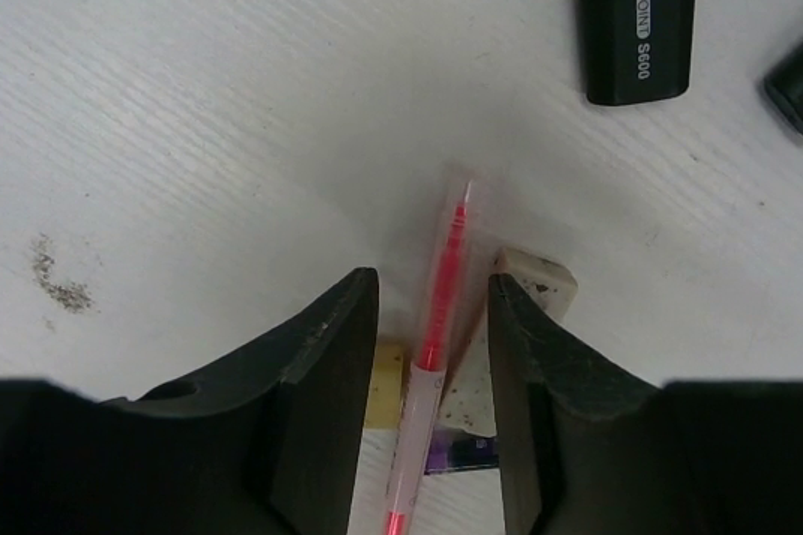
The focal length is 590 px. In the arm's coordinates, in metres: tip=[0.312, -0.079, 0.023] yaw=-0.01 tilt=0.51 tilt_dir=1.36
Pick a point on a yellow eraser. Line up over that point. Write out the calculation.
Yellow eraser: at (384, 409)
Where the gripper would land: (428, 267)
Error right in the picture ≈ -0.014 m
Error up in the picture ≈ -0.038 m
Picture right, in the arm's axes = (cos(yaw), sin(yaw)) = (cos(-0.01), sin(-0.01)) = (1.000, -0.010)
Picture up, in the arm's axes = (-sin(yaw), cos(yaw)) = (0.010, 1.000)
Move = error right × picture right + error up × picture up = -0.014 × (1.000, -0.010) + (-0.038) × (0.010, 1.000) = (-0.014, -0.038) m
Target = tip + move = (0.312, -0.079) + (-0.014, -0.038) = (0.298, -0.117) m
Distance to move = √((-0.014)² + (-0.038)²) = 0.040 m
Lined up already (within 0.02 m)? 0.040 ≥ 0.02, so no
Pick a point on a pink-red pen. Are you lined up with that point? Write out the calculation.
Pink-red pen: at (430, 363)
Where the gripper would land: (428, 267)
Error right in the picture ≈ -0.001 m
Error up in the picture ≈ -0.024 m
Picture right, in the arm's axes = (cos(yaw), sin(yaw)) = (cos(-0.01), sin(-0.01)) = (1.000, -0.010)
Picture up, in the arm's axes = (-sin(yaw), cos(yaw)) = (0.010, 1.000)
Move = error right × picture right + error up × picture up = -0.001 × (1.000, -0.010) + (-0.024) × (0.010, 1.000) = (-0.001, -0.024) m
Target = tip + move = (0.312, -0.079) + (-0.001, -0.024) = (0.311, -0.103) m
Distance to move = √((-0.001)² + (-0.024)²) = 0.024 m
Lined up (within 0.02 m)? 0.024 ≥ 0.02, so no
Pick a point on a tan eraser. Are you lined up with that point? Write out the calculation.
Tan eraser: at (466, 409)
Where the gripper would land: (428, 267)
Error right in the picture ≈ 0.009 m
Error up in the picture ≈ -0.042 m
Picture right, in the arm's axes = (cos(yaw), sin(yaw)) = (cos(-0.01), sin(-0.01)) = (1.000, -0.010)
Picture up, in the arm's axes = (-sin(yaw), cos(yaw)) = (0.010, 1.000)
Move = error right × picture right + error up × picture up = 0.009 × (1.000, -0.010) + (-0.042) × (0.010, 1.000) = (0.009, -0.042) m
Target = tip + move = (0.312, -0.079) + (0.009, -0.042) = (0.321, -0.121) m
Distance to move = √(0.009² + (-0.042)²) = 0.043 m
Lined up (within 0.02 m)? 0.043 ≥ 0.02, so no
